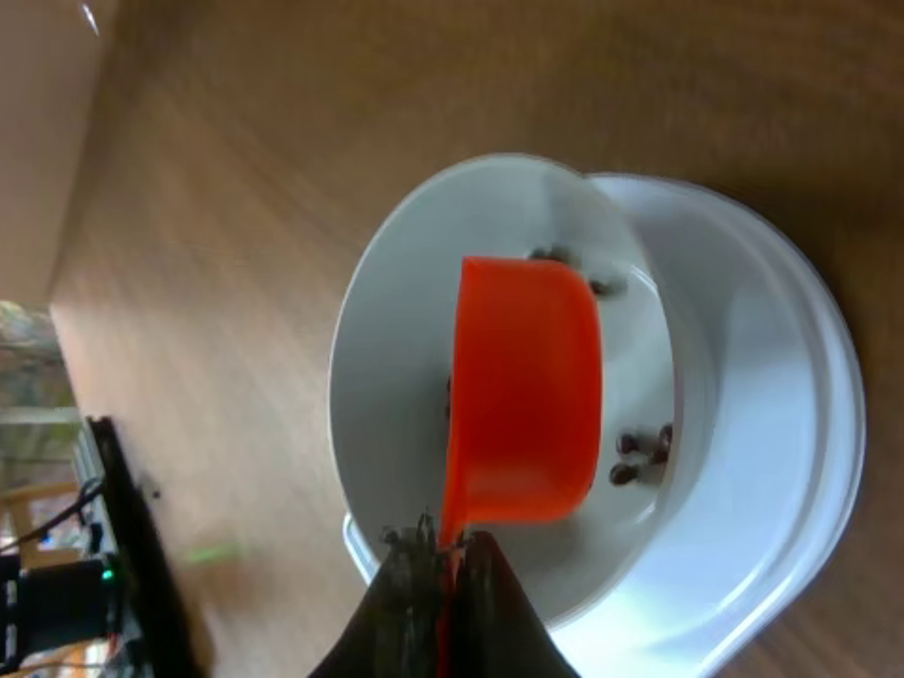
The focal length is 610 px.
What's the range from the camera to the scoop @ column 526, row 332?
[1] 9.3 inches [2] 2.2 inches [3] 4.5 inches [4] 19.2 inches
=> 3
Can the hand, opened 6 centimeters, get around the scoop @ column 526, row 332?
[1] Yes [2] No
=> 1
